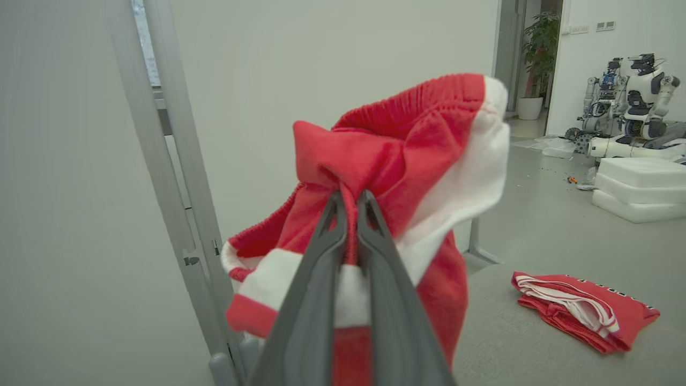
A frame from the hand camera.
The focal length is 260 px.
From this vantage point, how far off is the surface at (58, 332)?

15.3 inches.

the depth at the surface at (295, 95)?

20.9 inches.

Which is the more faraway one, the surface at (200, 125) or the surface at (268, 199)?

The surface at (268, 199).

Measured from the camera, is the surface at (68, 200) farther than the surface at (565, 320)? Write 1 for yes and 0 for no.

0

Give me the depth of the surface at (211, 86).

17.6 inches.

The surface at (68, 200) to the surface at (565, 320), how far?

33.0 inches.

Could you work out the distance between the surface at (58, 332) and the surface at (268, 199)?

15.7 inches.

